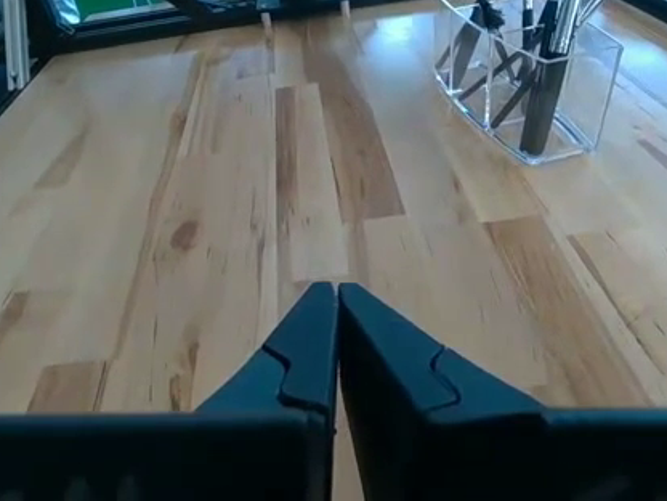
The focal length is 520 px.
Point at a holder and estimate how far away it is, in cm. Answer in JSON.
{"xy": [531, 98], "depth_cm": 36.4}
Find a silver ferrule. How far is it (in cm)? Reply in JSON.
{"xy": [569, 0], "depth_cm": 34.6}
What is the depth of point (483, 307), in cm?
27.4
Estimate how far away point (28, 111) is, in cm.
56.7
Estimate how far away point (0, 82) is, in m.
0.652
